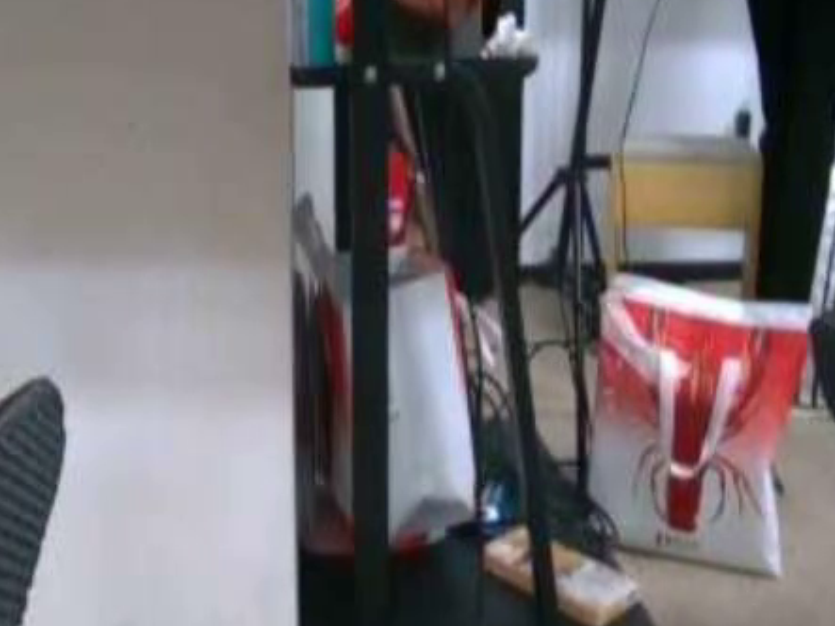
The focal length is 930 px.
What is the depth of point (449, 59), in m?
0.984
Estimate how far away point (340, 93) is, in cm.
101.4
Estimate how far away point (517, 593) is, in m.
1.161
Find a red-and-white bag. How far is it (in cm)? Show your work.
Location: (696, 366)
Edge pixels: (596, 411), (781, 436)
Size in the image = √((781 − 596)² + (436 − 411)²) = 187 px
Actual size ≈ 26.0 cm
Distance from the camera = focal length × actual size / size in the image = 930 × 26.0 / 187 = 129.3 cm
